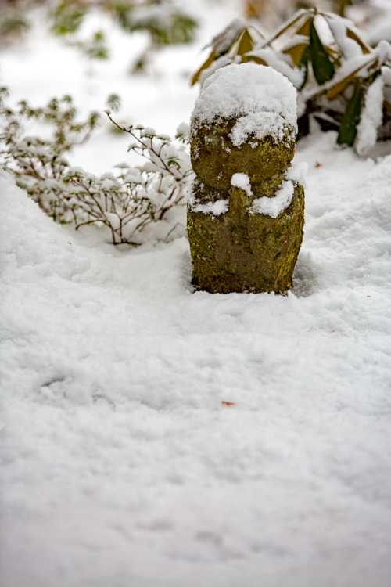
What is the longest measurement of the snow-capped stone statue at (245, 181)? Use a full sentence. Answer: Based on the photo, the length of the snow-capped stone statue at (245, 181) is estimated at 32.2 cm.
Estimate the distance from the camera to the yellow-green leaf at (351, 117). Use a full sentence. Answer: The yellow-green leaf at (351, 117) lies at roughly 117.8 cm from the camera.
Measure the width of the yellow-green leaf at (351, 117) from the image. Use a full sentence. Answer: The yellow-green leaf at (351, 117) measures 3.4 cm across.
